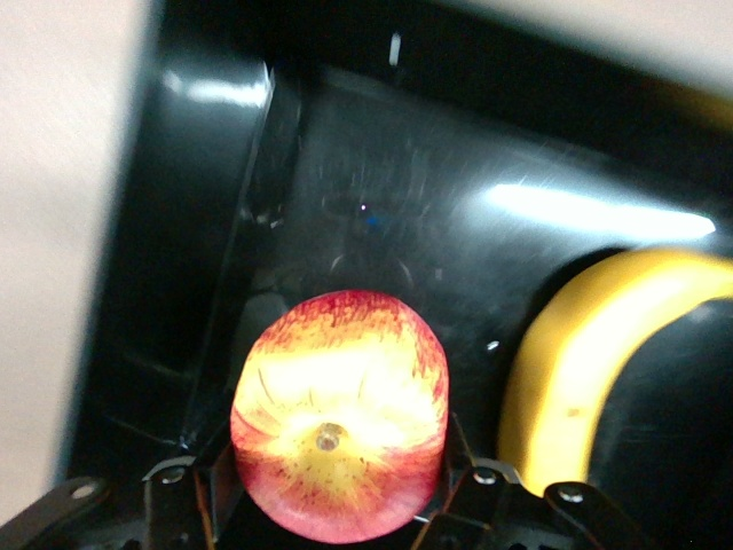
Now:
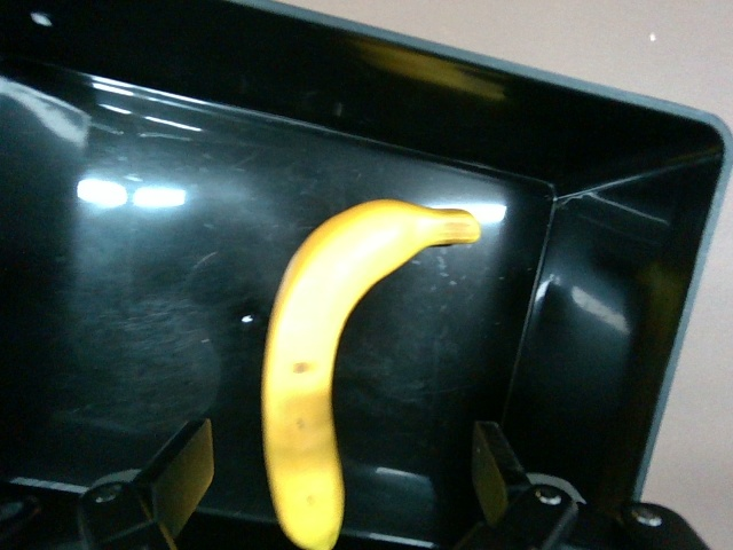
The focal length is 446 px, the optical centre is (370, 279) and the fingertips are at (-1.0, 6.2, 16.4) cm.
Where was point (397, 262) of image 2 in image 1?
[676, 315]
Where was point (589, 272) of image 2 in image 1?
out of view
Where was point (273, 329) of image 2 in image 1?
[549, 372]
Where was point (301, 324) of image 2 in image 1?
[580, 372]
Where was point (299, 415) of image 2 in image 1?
[562, 455]
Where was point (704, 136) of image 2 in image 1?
out of view
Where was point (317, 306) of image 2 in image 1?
[598, 356]
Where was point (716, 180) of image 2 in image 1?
out of view
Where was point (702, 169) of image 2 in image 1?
out of view
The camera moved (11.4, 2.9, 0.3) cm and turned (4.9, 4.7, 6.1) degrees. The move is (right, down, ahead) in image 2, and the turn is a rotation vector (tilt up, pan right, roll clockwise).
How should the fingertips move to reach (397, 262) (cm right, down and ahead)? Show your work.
Match in image 1: (676, 315)
Lens distortion: small
With the camera's turn undone = (676, 315) rotated by (-4.9, -4.7, -6.1) degrees = (631, 321)
Parallax in x = 631 − 397 = 234 px
Pixels from centre = 631 − 370 = 261 px
Depth = (focal length × move right − pixels from centre × move ahead) ÷ parallax = (446 × 11.4 − 261 × 0.3) ÷ 234 = (5084.4 − 78.3) ÷ 234 = 5006.1 ÷ 234 = 21.4 cm
Right of the camera = (x − centre x) × depth ÷ focal length = (397 − 370) × 21.4 ÷ 446 = 1.3 cm
Down from the camera = (y − centre y) × depth ÷ focal length = (262 − 279) × 21.4 ÷ 446 = -0.8 cm
From the fingertips = (right, down, depth) − fingertips = (1.3, -0.8, 21.4) − (-1.0, 6.2, 16.4) = (2.3, -7.0, 5.0) cm
Between the fingers? no
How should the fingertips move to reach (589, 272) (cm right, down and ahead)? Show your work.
Match in image 1: out of view, so can't triangulate
Depth ≈ 20.8 cm
Right of the camera = (x − centre x) × depth ÷ focal length = (589 − 370) × 20.8 ÷ 446 = 10.2 cm
Down from the camera = (y − centre y) × depth ÷ focal length = (272 − 279) × 20.8 ÷ 446 = -0.3 cm
From the fingertips = (right, down, depth) − fingertips = (10.2, -0.3, 20.8) − (-1.0, 6.2, 16.4) = (11.2, -6.5, 4.4) cm
Between the fingers? no
